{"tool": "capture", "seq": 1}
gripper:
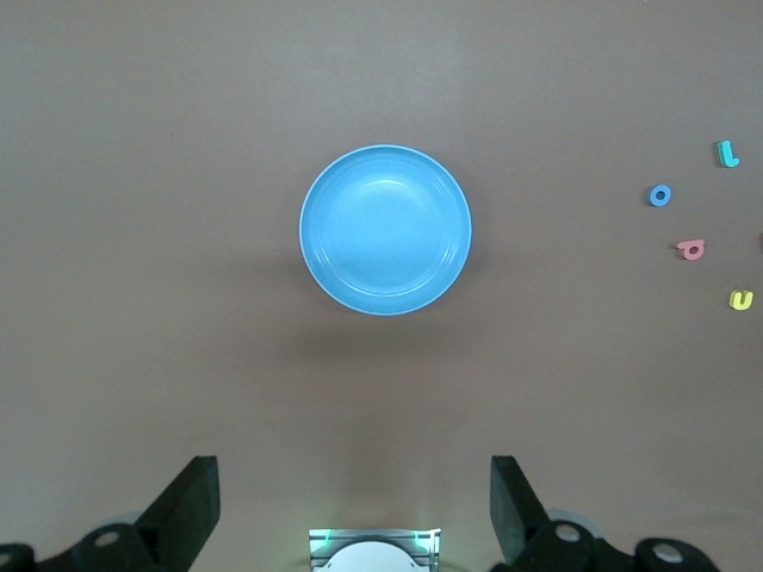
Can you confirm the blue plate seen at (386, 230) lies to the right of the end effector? yes
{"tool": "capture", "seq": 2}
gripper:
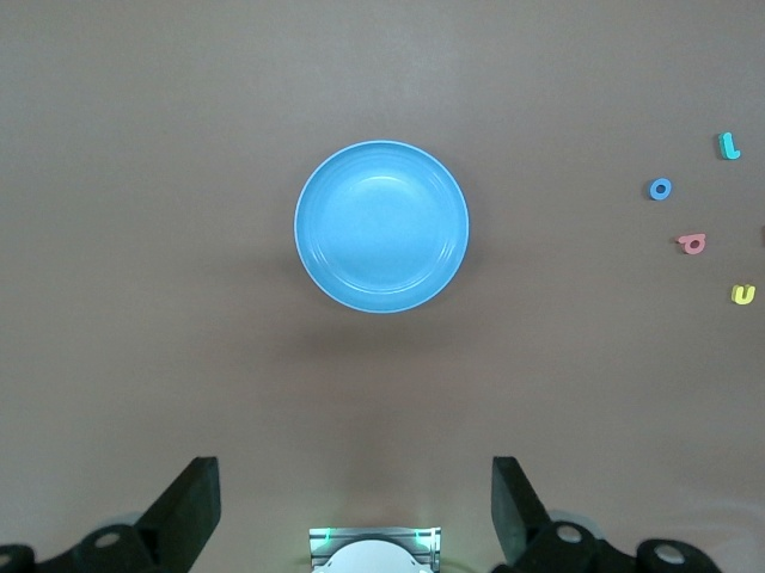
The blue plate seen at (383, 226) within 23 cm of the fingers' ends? no
